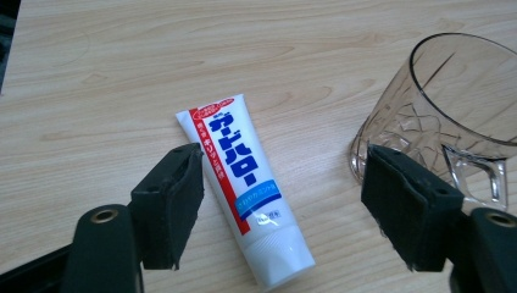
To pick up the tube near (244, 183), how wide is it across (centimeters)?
4.0 cm
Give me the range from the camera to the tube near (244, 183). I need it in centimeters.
17.2 cm
